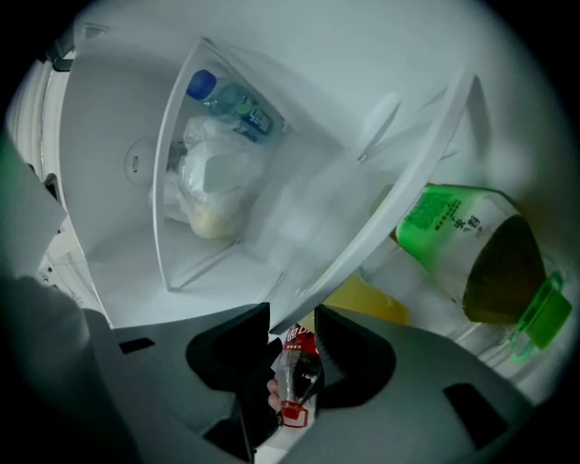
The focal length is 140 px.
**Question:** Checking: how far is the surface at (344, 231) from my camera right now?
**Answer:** approximately 35.1 centimetres

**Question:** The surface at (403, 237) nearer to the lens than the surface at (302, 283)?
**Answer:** yes

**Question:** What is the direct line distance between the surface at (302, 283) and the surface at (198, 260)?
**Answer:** approximately 32.9 centimetres

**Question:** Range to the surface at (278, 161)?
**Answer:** approximately 35.7 centimetres

